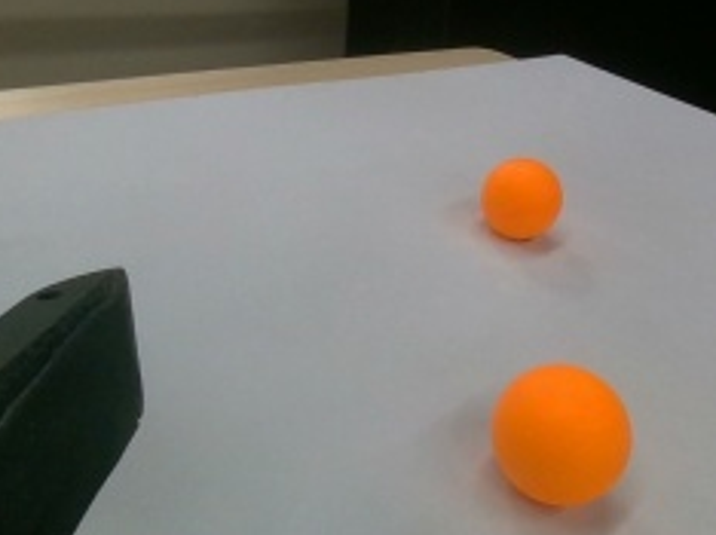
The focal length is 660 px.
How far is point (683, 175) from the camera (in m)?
0.44
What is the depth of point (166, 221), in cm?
29.3
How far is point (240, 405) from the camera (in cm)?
21.0
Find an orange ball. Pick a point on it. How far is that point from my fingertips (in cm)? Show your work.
Where the fingertips would meet: pixel (443, 288), depth ~ 11.2 cm
Orange ball: pixel (561, 426), depth ~ 17.5 cm
Ahead = object depth - fingertip depth = 17.5 - 11.2 = 6.3 cm
Right of the fingertips ~ 3.7 cm
Down from the fingertips ~ 4.0 cm
Total distance = sqrt(ahead**2 + right**2 + down**2) = sqrt(6.3**2 + 3.7**2 + 4.0**2) = 8.3 cm
